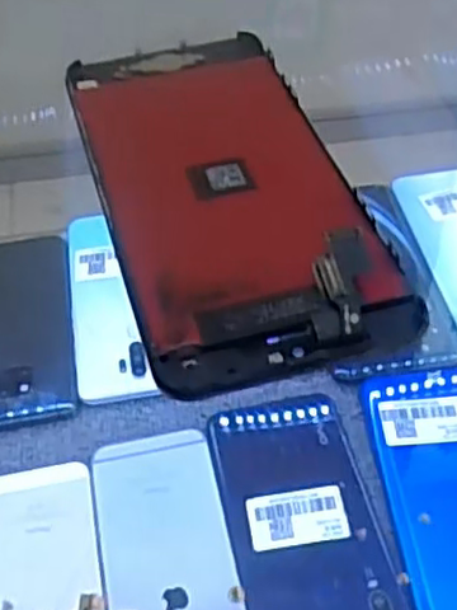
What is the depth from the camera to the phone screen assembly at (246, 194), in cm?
19.5
